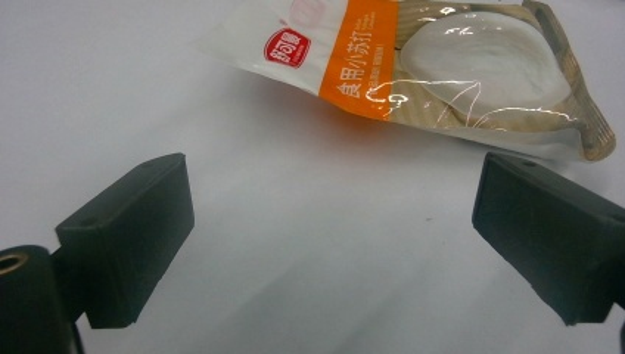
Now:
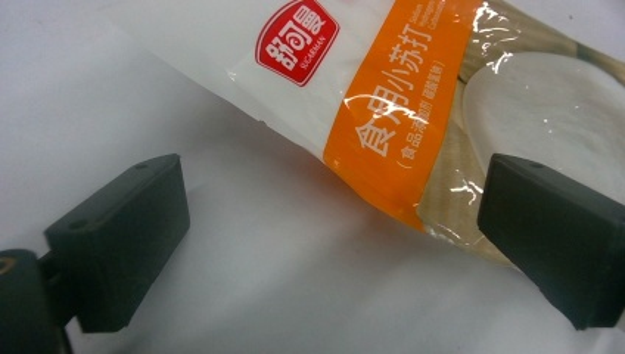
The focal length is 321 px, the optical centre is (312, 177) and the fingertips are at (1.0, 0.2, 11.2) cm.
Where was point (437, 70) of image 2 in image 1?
[380, 49]
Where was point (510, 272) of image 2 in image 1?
[469, 145]
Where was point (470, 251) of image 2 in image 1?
[434, 132]
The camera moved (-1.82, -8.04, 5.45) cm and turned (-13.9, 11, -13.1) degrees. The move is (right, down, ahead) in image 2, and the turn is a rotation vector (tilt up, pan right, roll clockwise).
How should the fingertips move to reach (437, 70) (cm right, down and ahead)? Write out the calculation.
Same point in image 1: (380, 49)
Lens distortion: small
With the camera's turn undone = (380, 49) rotated by (13.9, -11, 13.1) degrees = (362, -32)
Parallax in y = -32 − 70 = -102 px
Pixels from centre = -32 − 177 = -209 px
Depth = (focal length × move down − pixels from centre × move ahead) ÷ parallax = (321 × (-8.04) − (-209) × 5.45) ÷ (-102) = (-2580.84 − (-1139.05)) ÷ (-102) = -1441.79 ÷ (-102) = 14.1 cm
Right of the camera = (x − centre x) × depth ÷ focal length = (437 − 312) × 14.1 ÷ 321 = 5.5 cm
Down from the camera = (y − centre y) × depth ÷ focal length = (70 − 177) × 14.1 ÷ 321 = -4.7 cm
From the fingertips = (right, down, depth) − fingertips = (5.5, -4.7, 14.1) − (1.0, 0.2, 11.2) = (4.5, -4.9, 2.9) cm
If I closed now, would that point be between the fingertips? no
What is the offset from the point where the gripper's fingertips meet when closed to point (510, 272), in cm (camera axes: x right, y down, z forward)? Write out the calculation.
Same point in image 1: (469, 145)
Lens distortion: small
With the camera's turn undone = (469, 145) rotated by (13.9, -11, 13.1) degrees = (415, 98)
Parallax in y = 98 − 272 = -174 px
Pixels from centre = 98 − 177 = -79 px
Depth = (focal length × move down − pixels from centre × move ahead) ÷ parallax = (321 × (-8.04) − (-79) × 5.45) ÷ (-174) = (-2580.84 − (-430.55)) ÷ (-174) = -2150.29 ÷ (-174) = 12.4 cm
Right of the camera = (x − centre x) × depth ÷ focal length = (510 − 312) × 12.4 ÷ 321 = 7.6 cm
Down from the camera = (y − centre y) × depth ÷ focal length = (272 − 177) × 12.4 ÷ 321 = 3.7 cm
From the fingertips = (right, down, depth) − fingertips = (7.6, 3.7, 12.4) − (1.0, 0.2, 11.2) = (6.6, 3.5, 1.2) cm
If I closed now, would that point be between the fingertips? no
